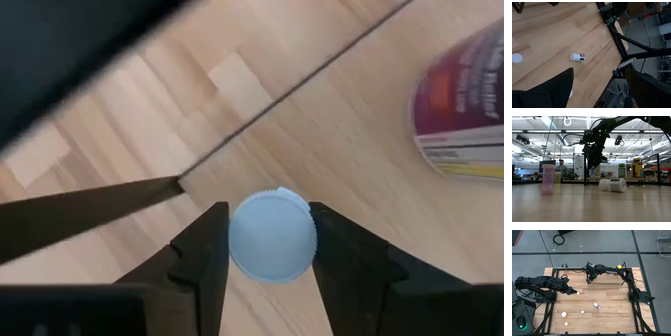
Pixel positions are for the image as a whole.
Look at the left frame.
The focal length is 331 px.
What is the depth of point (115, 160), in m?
0.209
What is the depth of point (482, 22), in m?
0.150
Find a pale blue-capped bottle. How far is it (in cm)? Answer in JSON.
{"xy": [272, 234], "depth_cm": 9.8}
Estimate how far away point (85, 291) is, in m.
0.035
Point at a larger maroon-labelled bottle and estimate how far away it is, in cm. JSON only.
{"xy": [498, 93], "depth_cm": 8.9}
